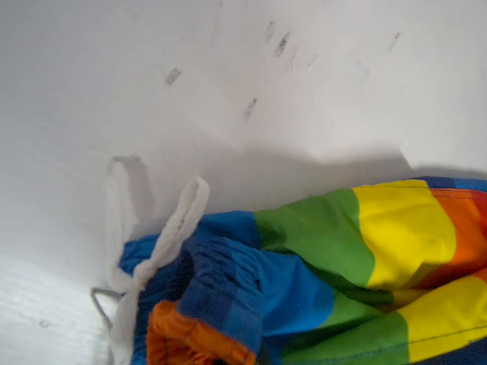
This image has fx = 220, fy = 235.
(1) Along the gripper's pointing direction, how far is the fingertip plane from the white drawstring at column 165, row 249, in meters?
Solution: About 0.020 meters along the axis.
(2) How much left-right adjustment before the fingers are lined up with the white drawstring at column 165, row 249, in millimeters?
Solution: Maybe 32 millimeters to the left.
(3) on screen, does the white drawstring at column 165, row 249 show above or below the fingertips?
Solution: In the photo, the white drawstring at column 165, row 249 is above the fingertips.
